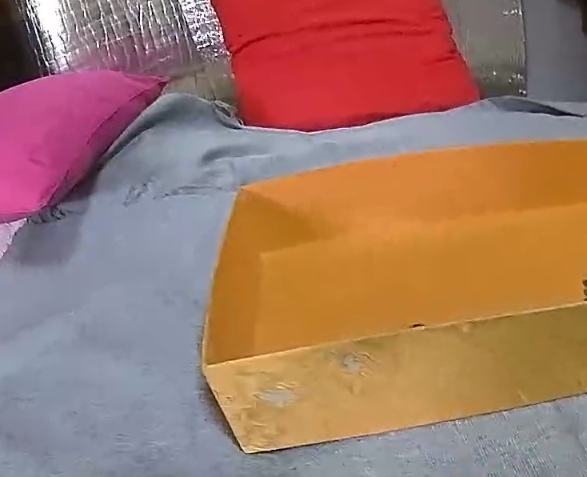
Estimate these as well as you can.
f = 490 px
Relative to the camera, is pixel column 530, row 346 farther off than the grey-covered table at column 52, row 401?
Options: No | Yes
No

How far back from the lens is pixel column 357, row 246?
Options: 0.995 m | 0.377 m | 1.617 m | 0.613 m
0.377 m

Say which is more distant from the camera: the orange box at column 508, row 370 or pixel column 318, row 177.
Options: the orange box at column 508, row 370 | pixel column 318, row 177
pixel column 318, row 177

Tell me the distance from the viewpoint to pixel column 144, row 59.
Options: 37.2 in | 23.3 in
37.2 in

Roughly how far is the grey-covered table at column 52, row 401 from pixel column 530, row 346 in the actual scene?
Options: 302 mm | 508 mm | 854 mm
302 mm

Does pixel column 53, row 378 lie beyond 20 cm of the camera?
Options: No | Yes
Yes

